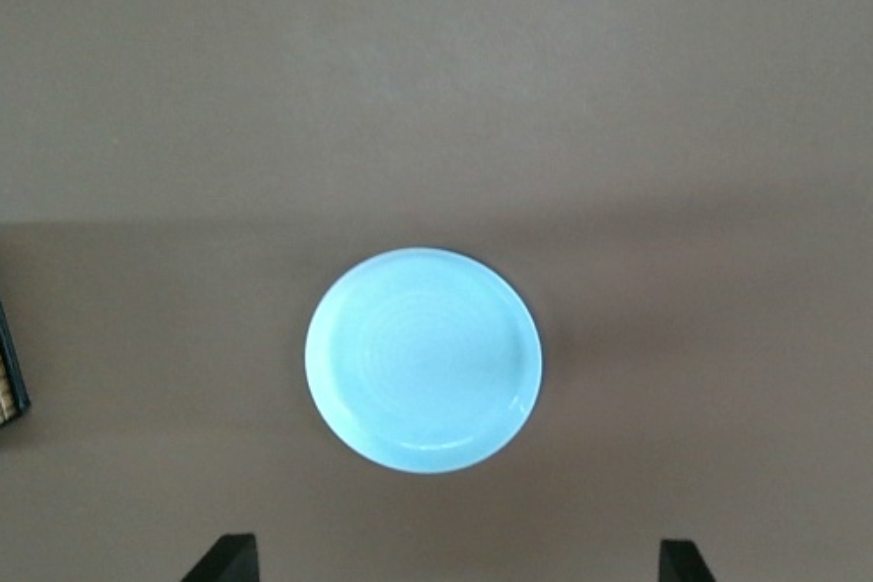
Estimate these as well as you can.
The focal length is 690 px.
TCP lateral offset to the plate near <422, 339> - Left: 0.056 metres
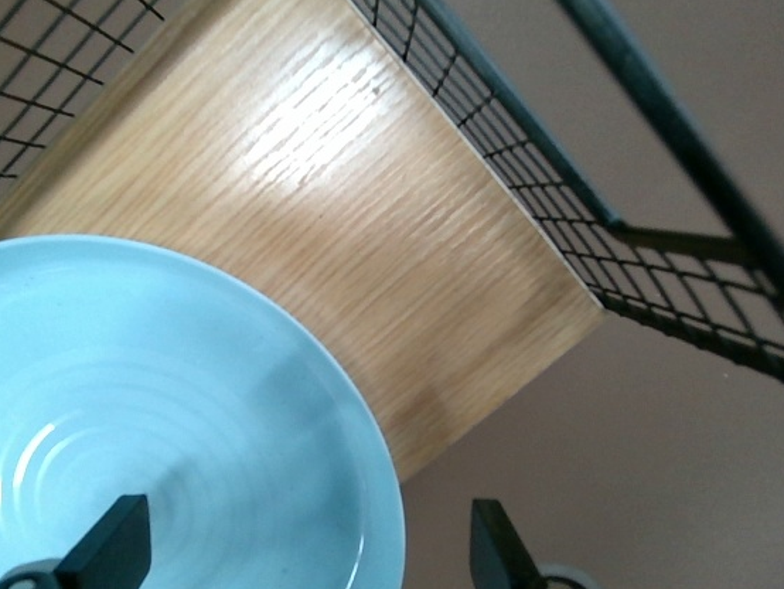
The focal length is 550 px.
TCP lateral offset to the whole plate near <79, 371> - Left: 0.074 metres
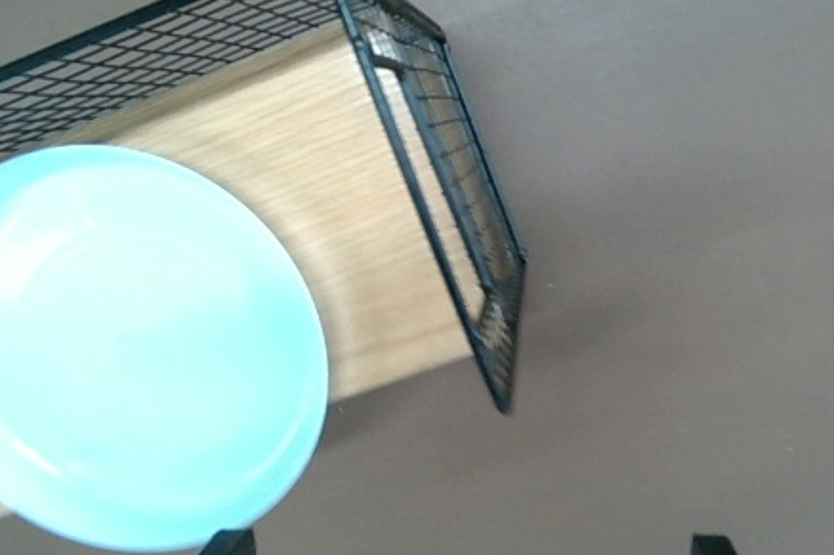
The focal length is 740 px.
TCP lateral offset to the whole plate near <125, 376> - Left: 0.173 metres
